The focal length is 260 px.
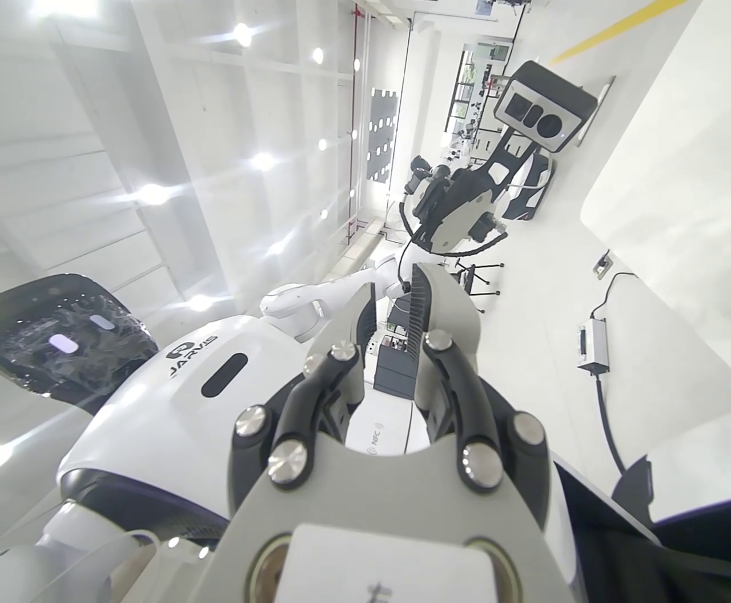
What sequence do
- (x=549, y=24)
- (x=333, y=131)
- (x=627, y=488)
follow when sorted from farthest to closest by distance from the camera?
(x=333, y=131)
(x=549, y=24)
(x=627, y=488)

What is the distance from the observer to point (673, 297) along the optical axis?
1.000 ft

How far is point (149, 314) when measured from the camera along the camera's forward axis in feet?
13.337

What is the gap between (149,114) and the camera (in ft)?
11.542

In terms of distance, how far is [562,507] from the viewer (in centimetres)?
29.9

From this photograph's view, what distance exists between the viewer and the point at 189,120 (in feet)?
12.584

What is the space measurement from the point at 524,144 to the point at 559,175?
2821 millimetres

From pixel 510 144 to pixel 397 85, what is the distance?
30.042 feet

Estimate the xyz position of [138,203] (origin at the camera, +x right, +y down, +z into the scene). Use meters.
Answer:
(-3.594, -1.128, 3.674)

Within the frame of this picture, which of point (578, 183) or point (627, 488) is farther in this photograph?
point (578, 183)

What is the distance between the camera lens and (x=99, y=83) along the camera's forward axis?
3.052 m

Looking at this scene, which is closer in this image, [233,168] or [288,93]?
[233,168]

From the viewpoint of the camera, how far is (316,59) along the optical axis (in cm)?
554.5

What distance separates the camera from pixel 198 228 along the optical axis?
14.224 feet

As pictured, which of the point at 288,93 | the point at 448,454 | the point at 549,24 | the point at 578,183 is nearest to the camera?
the point at 448,454

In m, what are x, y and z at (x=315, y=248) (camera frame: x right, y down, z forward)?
(-1.987, -0.928, 7.017)

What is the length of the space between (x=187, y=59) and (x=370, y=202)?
221.32 inches

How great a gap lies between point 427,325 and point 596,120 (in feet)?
9.420

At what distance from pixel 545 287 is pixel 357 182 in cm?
722.5

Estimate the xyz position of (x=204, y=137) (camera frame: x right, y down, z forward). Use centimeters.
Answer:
(-291.7, -229.6, 404.5)

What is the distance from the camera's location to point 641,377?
41.76 inches

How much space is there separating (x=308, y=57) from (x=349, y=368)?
23.875ft
